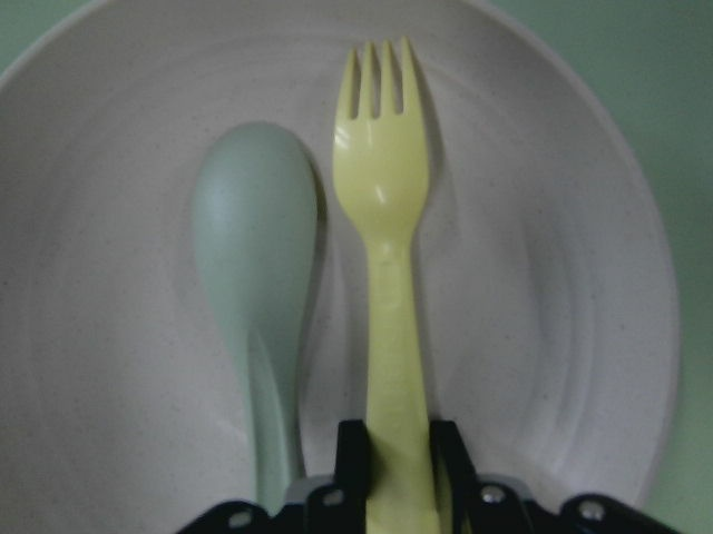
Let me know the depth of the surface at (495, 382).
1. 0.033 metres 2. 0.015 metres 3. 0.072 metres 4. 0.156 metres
4.
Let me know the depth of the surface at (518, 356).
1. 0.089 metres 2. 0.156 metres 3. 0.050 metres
2.
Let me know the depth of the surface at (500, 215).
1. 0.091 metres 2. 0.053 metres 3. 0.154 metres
3.
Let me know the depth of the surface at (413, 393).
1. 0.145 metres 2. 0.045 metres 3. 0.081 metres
1.
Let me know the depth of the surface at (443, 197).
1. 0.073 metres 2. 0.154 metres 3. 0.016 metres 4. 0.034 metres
2.
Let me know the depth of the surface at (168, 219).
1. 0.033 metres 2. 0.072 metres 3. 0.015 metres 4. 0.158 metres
4.
